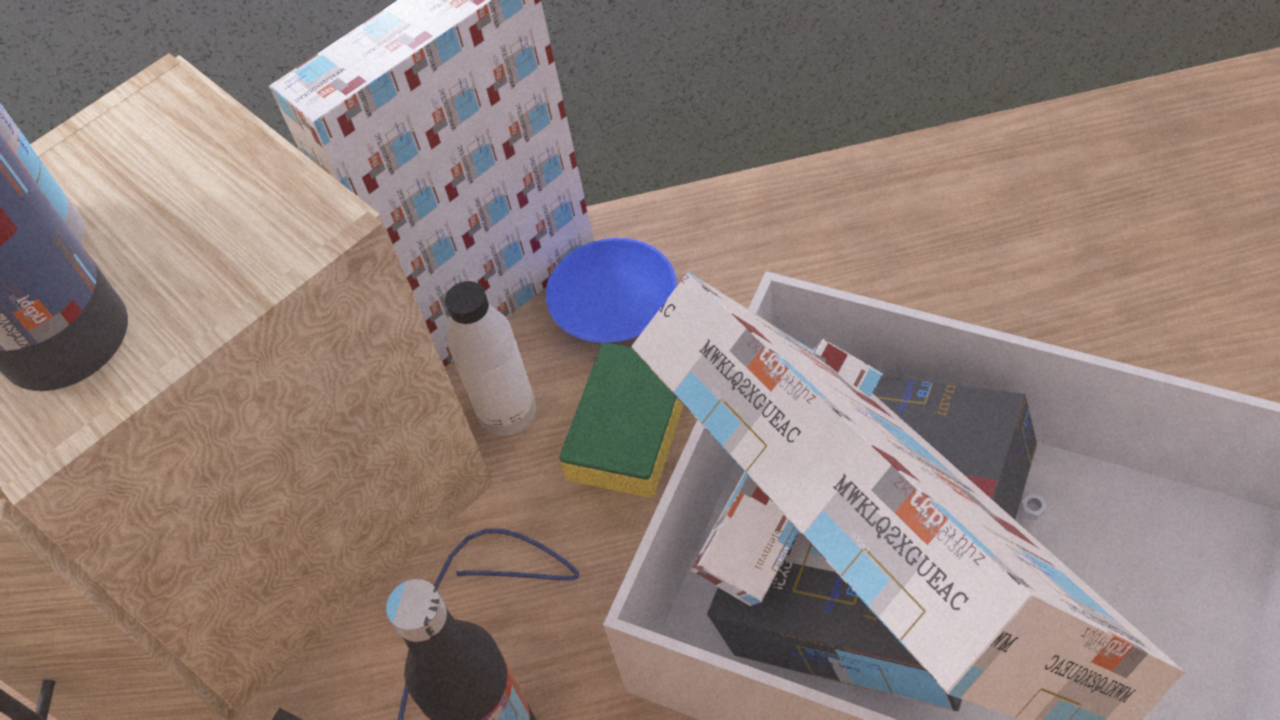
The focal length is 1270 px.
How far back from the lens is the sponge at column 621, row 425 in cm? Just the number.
99.1
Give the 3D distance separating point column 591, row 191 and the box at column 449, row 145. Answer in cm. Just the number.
57.9
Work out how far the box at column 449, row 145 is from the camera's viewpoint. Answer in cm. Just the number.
93.4
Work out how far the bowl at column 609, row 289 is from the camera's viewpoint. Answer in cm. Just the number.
110.9
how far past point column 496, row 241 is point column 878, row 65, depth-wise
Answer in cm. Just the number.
39.8
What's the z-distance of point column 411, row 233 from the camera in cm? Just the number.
96.0
